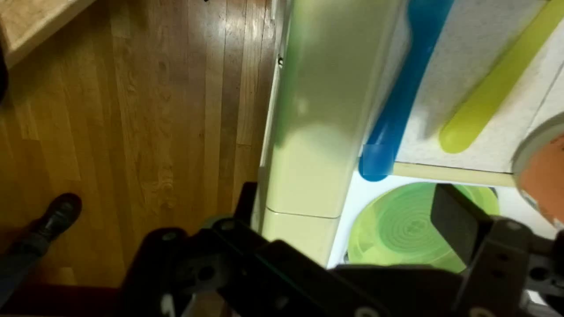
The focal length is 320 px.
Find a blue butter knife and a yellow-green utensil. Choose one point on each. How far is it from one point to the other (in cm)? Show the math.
Blue butter knife: at (405, 88), depth ≈ 19.2 cm
Yellow-green utensil: at (493, 97), depth ≈ 19.8 cm
Offset in the image plane ≈ 5.7 cm
Depth offset = 19.8 - 19.2 = 0.6 cm
Total distance = sqrt(offset in the image plane^2 + depth offset^2) = sqrt(5.7^2 + 0.6^2) = 5.7 cm
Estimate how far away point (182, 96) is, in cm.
110.9
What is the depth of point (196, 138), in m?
1.191
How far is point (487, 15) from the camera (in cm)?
17.9
